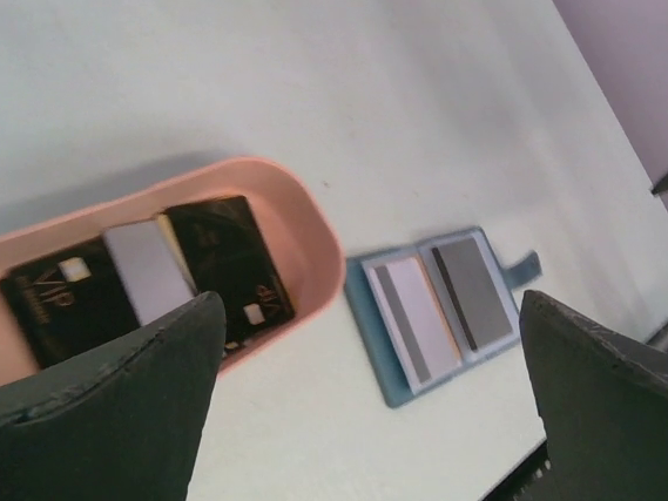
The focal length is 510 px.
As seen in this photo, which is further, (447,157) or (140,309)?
(447,157)

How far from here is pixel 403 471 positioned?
32.2cm

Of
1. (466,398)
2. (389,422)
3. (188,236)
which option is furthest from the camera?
(466,398)

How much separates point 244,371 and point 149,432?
195mm

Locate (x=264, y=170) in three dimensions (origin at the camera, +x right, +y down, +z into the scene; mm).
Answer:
(-41, -49, 311)

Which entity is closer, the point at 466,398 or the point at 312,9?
the point at 466,398

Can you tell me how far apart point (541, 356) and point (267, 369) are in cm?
20.2

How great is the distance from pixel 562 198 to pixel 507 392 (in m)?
0.247

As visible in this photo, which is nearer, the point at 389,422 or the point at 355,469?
the point at 355,469

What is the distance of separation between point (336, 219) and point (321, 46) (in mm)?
162

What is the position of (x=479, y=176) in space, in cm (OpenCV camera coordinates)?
(13.9, -7.0, 46.9)

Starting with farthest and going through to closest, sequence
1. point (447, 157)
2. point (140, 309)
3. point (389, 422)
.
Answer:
point (447, 157) > point (389, 422) > point (140, 309)

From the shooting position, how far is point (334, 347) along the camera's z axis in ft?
1.082

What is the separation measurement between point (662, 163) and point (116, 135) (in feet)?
2.408

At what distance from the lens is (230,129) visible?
1.150ft

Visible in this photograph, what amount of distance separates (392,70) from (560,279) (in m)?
0.257

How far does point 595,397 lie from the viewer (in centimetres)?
9.5

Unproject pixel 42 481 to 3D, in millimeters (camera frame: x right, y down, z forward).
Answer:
(-40, 32, 73)

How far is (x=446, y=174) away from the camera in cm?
44.7

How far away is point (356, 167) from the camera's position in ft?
1.298

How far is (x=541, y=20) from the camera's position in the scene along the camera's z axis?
0.668 metres

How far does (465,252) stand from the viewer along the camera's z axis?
0.406 meters

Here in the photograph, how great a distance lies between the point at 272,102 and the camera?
37.7cm
